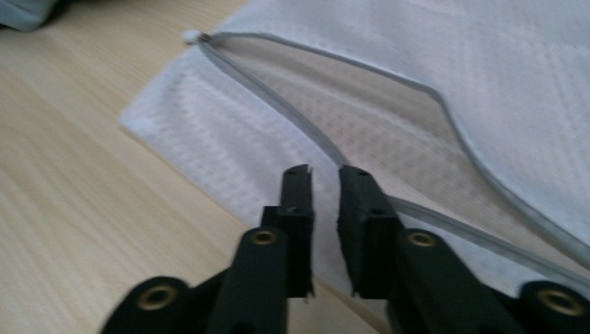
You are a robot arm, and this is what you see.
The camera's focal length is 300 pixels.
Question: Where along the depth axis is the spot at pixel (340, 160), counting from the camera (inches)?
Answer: roughly 5.6 in

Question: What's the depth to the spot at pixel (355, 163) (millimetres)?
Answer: roughly 149 mm

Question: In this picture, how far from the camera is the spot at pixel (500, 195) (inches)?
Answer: roughly 5.4 in

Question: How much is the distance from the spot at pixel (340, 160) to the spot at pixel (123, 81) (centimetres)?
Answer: roughly 14.2 cm

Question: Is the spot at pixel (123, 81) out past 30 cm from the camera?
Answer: no

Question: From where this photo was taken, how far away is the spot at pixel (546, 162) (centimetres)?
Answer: roughly 14.2 cm

